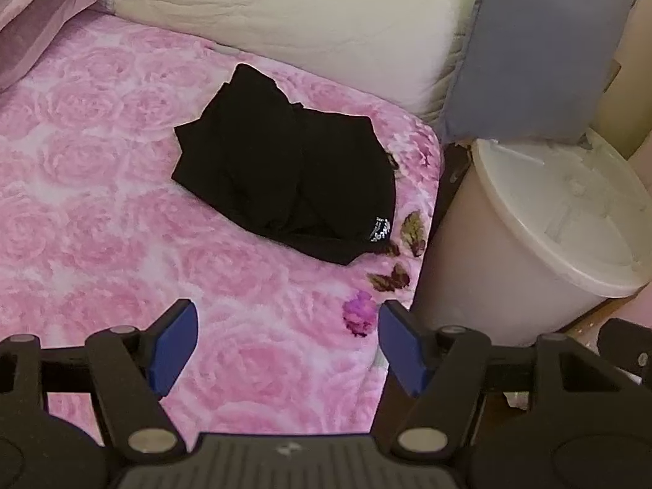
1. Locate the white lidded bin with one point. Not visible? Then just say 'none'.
(563, 229)
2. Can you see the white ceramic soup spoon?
No
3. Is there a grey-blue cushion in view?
Yes
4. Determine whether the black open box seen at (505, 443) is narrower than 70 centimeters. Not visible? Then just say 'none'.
none
